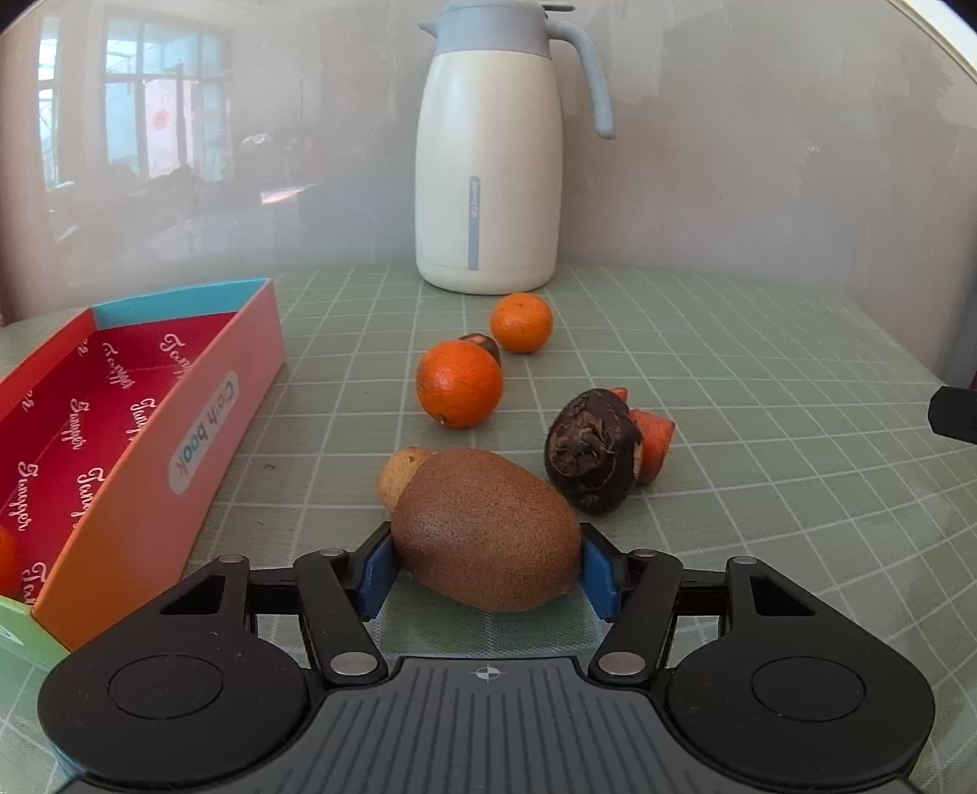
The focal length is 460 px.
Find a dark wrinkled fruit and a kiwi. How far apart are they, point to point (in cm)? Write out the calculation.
Dark wrinkled fruit: pixel (592, 453), depth ≈ 16.6 cm
Kiwi: pixel (480, 530), depth ≈ 11.8 cm
Offset in the image plane ≈ 4.4 cm
Depth offset = 16.6 − 11.8 = 4.8 cm
Total distance = √(offset in the image plane² + depth offset²) = √(4.4² + 4.8²) = 6.5 cm
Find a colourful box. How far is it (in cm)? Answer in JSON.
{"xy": [127, 417], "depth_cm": 22.4}
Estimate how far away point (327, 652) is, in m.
0.063
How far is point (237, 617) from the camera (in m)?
0.069
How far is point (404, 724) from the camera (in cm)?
4.8
